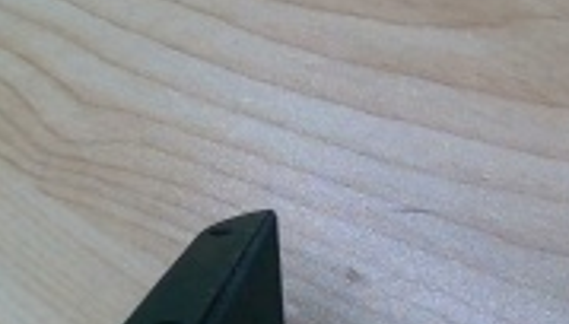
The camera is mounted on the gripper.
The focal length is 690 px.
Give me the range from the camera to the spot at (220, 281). That's 76 millimetres.
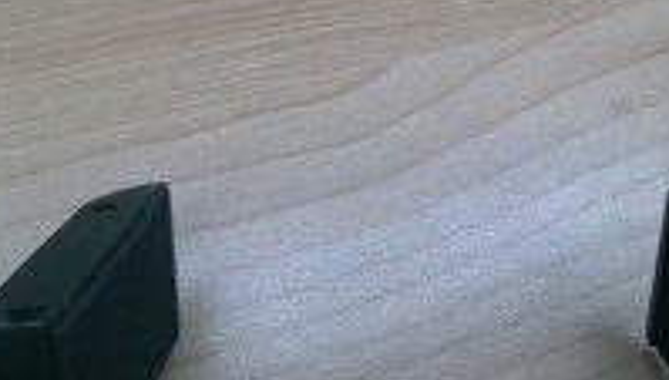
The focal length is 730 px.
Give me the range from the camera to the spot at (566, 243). That's 119 millimetres.
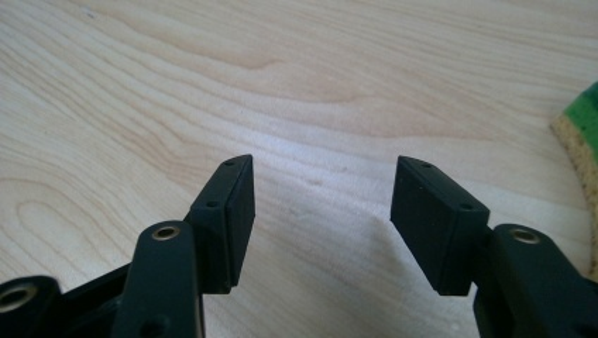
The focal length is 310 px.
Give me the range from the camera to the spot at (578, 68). That's 148 millimetres.
